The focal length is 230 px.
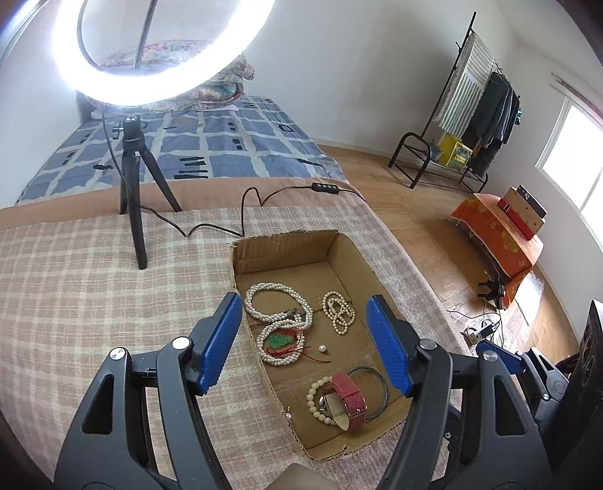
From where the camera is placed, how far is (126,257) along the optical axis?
0.881 feet

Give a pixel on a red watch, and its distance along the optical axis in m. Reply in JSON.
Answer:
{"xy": [349, 400], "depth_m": 0.171}

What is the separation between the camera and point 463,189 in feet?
7.59

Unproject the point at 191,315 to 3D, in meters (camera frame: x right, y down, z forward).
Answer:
(-0.135, 0.095, 0.249)

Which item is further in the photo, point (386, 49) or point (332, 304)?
point (386, 49)

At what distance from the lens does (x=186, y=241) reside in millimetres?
325

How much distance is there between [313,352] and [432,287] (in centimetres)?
86.4

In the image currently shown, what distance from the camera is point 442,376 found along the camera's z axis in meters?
0.06

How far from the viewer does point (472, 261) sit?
1.18 meters

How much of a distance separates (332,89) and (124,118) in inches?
62.27

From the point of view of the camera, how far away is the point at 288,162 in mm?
630

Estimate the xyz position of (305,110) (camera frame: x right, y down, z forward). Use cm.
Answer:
(2.0, -90.8, 148.4)

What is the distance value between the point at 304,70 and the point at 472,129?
5.412 ft

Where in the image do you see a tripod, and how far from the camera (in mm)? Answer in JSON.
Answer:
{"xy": [132, 211], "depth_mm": 247}

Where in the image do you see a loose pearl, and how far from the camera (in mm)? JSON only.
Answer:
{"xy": [322, 349], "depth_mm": 257}

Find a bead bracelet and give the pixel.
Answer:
[311,399]

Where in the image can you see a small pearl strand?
(339,311)

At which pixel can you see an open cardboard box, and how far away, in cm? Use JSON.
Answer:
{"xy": [343, 256], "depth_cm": 34.0}

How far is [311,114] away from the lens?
4.991ft

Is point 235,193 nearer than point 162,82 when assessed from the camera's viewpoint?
No

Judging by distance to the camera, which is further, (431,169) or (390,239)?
(431,169)

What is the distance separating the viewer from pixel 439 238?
1.24m

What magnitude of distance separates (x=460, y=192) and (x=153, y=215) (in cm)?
277.1
